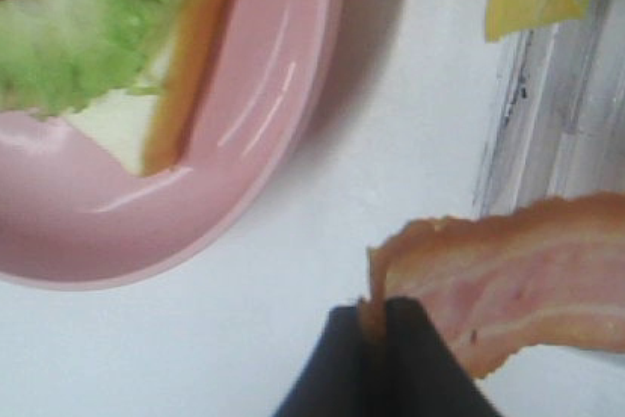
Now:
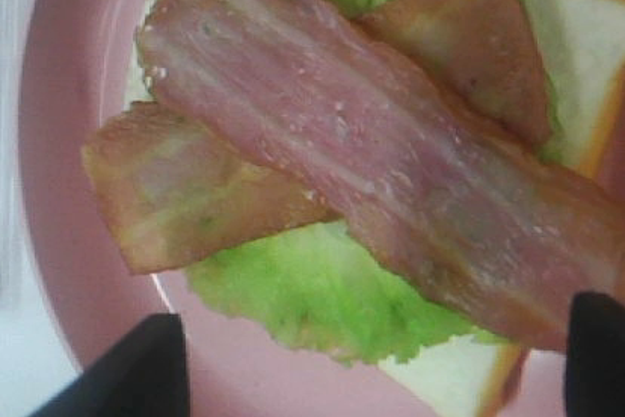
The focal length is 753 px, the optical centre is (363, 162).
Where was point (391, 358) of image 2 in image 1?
[70, 109]
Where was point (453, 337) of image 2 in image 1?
[112, 90]
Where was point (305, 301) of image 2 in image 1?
[5, 68]
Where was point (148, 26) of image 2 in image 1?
out of view
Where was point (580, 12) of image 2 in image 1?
out of view
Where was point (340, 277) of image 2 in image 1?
[30, 46]
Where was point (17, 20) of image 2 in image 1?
out of view
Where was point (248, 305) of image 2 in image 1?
out of view
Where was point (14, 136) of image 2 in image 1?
out of view
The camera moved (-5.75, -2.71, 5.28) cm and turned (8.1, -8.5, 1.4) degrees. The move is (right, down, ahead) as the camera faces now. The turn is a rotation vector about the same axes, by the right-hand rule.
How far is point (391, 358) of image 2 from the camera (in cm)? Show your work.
In image 1: (70, 109)
Lens distortion: small
Corrected for the turn = (70, 109) rotated by (-8.1, 8.5, -1.4) degrees = (193, 221)
Disparity in x = 193 − 391 = -198 px
Pixels from centre = 193 − 363 = -170 px
Depth = (focal length × move right − pixels from centre × move ahead) / disparity = (753 × (-5.75) − (-170) × 5.28) / (-198) = (-4329.75 − (-897.6)) / (-198) = -3432.15 / (-198) = 17.3 cm
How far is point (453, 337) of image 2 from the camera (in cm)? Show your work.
In image 1: (112, 90)
Lens distortion: small
Corrected for the turn = (112, 90) rotated by (-8.1, 8.5, -1.4) degrees = (231, 202)
Disparity in x = 231 − 453 = -222 px
Pixels from centre = 231 − 363 = -132 px
Depth = (focal length × move right − pixels from centre × move ahead) / disparity = (753 × (-5.75) − (-132) × 5.28) / (-222) = (-4329.75 − (-696.96)) / (-222) = -3632.79 / (-222) = 16.4 cm
